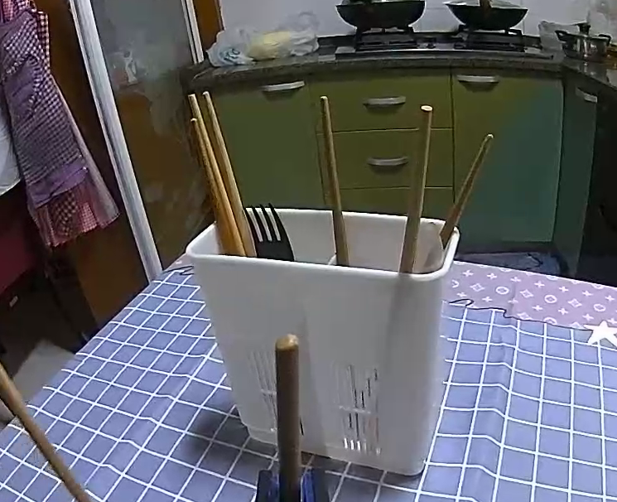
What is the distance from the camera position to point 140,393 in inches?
16.51

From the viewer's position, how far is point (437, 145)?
68.59 inches

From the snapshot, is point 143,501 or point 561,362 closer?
point 143,501

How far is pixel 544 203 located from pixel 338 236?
5.695 ft

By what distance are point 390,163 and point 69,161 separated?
1.070 m

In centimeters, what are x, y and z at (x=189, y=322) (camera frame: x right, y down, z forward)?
(-12.2, 7.1, 50.8)

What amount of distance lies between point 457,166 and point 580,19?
1035 millimetres

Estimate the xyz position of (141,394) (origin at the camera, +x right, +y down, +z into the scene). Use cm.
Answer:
(-14.8, 12.3, 41.9)

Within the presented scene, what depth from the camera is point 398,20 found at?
5.697 feet

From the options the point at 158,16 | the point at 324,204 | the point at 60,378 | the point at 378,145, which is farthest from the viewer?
the point at 324,204

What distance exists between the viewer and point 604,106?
4.097 feet

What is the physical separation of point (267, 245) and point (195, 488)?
0.576 ft

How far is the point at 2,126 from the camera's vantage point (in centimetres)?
118.6

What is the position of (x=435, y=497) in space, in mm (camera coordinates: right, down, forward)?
(84, 154, 292)

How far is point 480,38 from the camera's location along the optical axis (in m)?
1.723

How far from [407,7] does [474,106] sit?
437mm

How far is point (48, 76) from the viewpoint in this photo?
1131 millimetres

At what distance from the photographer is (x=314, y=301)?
0.263 meters

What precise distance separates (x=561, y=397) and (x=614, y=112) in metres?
1.172

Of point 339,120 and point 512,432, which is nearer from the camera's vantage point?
point 512,432

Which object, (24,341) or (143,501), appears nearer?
(143,501)

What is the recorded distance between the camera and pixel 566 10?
1.883 m

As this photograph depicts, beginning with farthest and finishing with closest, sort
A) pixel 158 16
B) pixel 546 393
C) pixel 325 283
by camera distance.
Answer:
pixel 158 16
pixel 546 393
pixel 325 283
